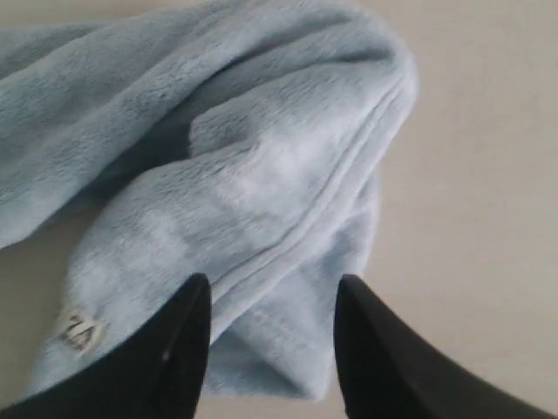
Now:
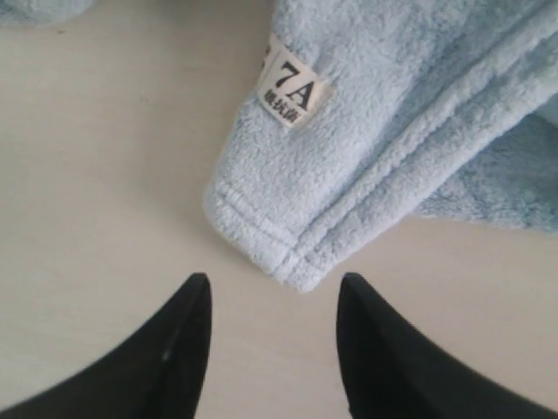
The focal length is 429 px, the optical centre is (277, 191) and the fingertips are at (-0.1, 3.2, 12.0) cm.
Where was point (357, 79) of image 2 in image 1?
[122, 324]
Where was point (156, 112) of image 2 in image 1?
out of view
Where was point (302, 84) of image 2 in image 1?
[85, 328]
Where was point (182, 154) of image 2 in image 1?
out of view
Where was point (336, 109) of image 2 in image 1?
[109, 342]
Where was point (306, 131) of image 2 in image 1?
[92, 355]
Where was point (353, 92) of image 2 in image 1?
[120, 331]
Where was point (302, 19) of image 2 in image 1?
[83, 290]
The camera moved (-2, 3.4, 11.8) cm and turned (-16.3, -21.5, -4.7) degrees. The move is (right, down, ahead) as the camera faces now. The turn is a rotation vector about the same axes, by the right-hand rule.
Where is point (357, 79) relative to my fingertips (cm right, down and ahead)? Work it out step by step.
Same point in image 1: (122, 324)
Lens distortion: small
Without the rotation = (122, 324) rotated by (16.3, 21.5, 4.7) degrees = (288, 187)
Disparity in y = 187 - 79 = 108 px
Pixels from centre = 187 - 191 = -4 px
Depth = (focal length * move down - pixels from centre * move ahead) / disparity = (429 * 3.4 - (-4) * 11.8) / 108 = (1458.6 - (-47.2)) / 108 = 1505.8 / 108 = 13.9 cm
Right of the camera = (x - centre x) * depth / focal length = (357 - 277) * 13.9 / 429 = 2.6 cm
Down from the camera = (y - centre y) * depth / focal length = (79 - 191) * 13.9 / 429 = -3.6 cm
Offset = (right, down, depth) - fingertips = (2.6, -3.6, 13.9) - (-0.1, 3.2, 12.0) = (2.7, -6.8, 1.9) cm
Between the fingers? no
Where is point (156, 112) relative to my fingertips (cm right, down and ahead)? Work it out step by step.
Same point in image 1: out of view, so can't triangulate
Depth ~ 19.3 cm
Right of the camera = (x - centre x) * depth / focal length = (156 - 277) * 19.3 / 429 = -5.4 cm
Down from the camera = (y - centre y) * depth / focal length = (112 - 191) * 19.3 / 429 = -3.6 cm
Offset = (right, down, depth) - fingertips = (-5.4, -3.6, 19.3) - (-0.1, 3.2, 12.0) = (-5.3, -6.8, 7.3) cm
Between the fingers? no
